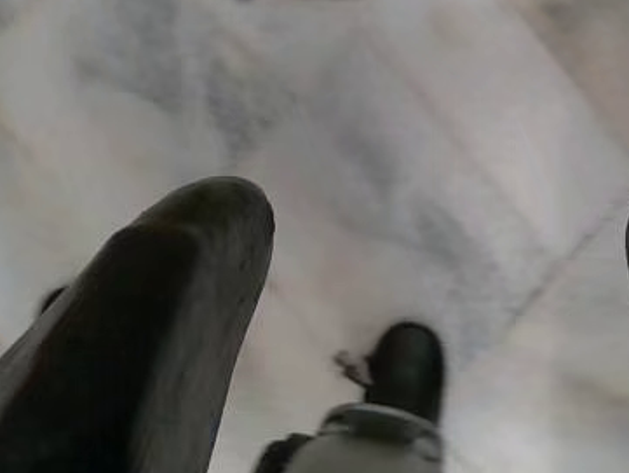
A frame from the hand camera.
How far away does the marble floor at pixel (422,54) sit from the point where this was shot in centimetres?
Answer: 62.2 centimeters
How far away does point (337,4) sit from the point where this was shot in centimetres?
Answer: 63.5 centimeters
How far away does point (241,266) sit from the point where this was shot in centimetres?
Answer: 9.2 centimeters
